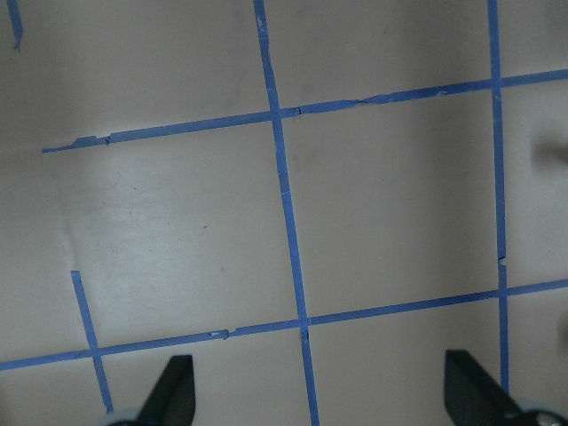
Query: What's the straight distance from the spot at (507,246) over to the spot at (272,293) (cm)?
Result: 27.9
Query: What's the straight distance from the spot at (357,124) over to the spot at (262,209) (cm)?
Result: 13.9
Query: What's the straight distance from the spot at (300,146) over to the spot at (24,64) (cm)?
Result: 29.6
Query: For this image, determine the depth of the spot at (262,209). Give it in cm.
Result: 45.8
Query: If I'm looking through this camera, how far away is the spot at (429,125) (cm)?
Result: 44.7
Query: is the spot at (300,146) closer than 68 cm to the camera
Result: Yep
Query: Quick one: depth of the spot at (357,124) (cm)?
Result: 44.4
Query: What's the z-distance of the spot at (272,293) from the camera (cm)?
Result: 47.8
